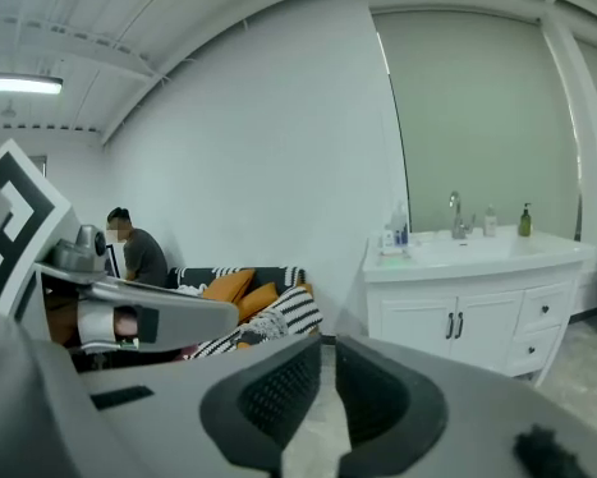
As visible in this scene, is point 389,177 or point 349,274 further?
point 349,274

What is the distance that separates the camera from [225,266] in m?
1.578

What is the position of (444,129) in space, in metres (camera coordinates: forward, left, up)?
(0.918, -0.909, 0.715)

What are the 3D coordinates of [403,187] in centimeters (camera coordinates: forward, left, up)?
(95.1, -57.9, 29.4)

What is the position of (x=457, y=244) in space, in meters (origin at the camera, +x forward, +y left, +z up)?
(0.769, -0.790, -0.028)

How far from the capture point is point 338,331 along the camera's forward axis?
49.85 inches

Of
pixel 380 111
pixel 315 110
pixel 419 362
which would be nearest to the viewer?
pixel 419 362

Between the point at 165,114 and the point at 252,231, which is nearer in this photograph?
the point at 252,231

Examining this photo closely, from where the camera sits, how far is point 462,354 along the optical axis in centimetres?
53.8

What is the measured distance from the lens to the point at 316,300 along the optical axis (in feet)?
4.238

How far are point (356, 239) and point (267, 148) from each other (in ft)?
2.790

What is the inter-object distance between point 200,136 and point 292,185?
102.3cm

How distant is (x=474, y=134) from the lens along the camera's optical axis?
83.9 centimetres

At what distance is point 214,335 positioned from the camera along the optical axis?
119 millimetres

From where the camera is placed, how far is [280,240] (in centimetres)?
132.4

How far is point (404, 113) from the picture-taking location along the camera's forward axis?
0.997m

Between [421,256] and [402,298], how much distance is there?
0.947 ft

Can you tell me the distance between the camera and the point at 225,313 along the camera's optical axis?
0.429 ft

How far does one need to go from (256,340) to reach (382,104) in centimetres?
137.4

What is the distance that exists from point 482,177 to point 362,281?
3.474 ft

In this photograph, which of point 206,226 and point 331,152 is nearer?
point 331,152

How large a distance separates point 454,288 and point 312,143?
1.078 m

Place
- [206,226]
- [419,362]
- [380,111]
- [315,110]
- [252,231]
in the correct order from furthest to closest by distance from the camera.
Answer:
[206,226]
[252,231]
[315,110]
[380,111]
[419,362]
